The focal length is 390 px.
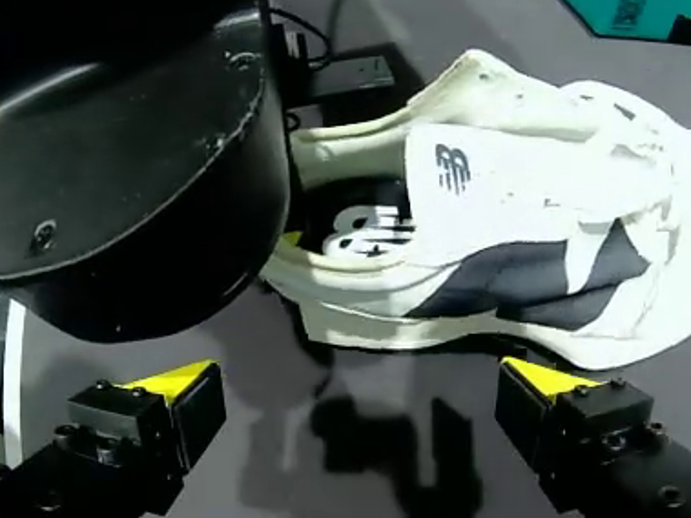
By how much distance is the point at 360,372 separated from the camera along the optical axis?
22.0 cm

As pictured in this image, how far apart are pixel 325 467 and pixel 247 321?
0.339 feet

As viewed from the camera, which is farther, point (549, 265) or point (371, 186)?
point (371, 186)

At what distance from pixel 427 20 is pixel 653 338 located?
355 millimetres

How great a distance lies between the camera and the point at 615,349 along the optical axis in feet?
0.592

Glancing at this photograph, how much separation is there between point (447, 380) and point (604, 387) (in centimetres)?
14.6

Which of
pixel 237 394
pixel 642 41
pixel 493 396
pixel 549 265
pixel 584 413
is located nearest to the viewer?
pixel 584 413

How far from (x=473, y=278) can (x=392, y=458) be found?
11.6 cm

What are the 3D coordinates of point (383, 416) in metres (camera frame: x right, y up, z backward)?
(0.021, -0.091, -0.208)

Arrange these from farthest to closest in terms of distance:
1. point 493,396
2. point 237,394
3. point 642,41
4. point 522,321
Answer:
point 642,41
point 237,394
point 493,396
point 522,321

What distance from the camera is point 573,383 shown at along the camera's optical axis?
3.16 inches

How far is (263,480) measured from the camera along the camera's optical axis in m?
0.201

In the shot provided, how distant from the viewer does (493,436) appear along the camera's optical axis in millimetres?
194

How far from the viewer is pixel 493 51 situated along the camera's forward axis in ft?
1.018

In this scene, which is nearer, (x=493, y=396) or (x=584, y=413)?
(x=584, y=413)

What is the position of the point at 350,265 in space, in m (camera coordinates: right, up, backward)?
(0.002, -0.003, -0.164)

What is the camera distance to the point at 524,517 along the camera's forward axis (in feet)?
0.559

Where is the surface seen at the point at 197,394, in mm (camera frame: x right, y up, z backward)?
(-39, -37, -94)

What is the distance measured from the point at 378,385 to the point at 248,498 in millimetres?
108

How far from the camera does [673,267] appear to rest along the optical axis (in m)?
0.173

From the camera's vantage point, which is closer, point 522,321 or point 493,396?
point 522,321

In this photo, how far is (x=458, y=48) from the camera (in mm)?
317

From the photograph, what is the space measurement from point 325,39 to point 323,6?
7.5 cm
